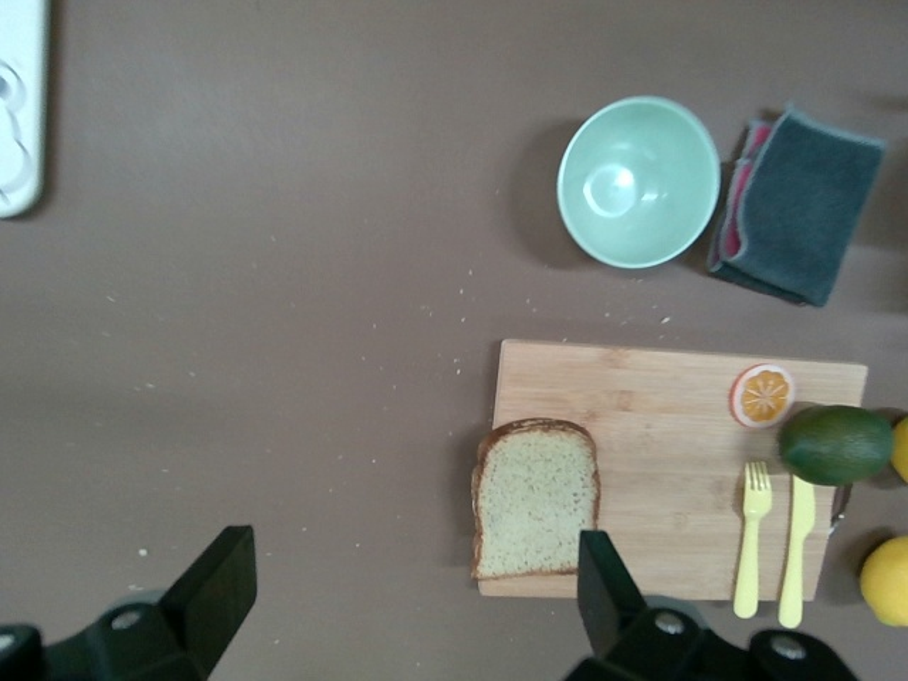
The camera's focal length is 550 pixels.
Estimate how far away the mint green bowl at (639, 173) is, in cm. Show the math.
True size ~ 12.1 cm
Edges: (639, 97), (639, 267)
Apparent size = 267 - 97 = 170 px
Depth = focal length * true size / apparent size = 550 * 12.1 / 170 = 39.1 cm
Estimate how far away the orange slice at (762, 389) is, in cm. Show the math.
True size ~ 5.8 cm
Edges: (762, 363), (762, 427)
Apparent size = 427 - 363 = 64 px
Depth = focal length * true size / apparent size = 550 * 5.8 / 64 = 49.8 cm
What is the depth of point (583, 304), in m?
0.466
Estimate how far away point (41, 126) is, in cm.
40.6
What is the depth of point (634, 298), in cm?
46.8
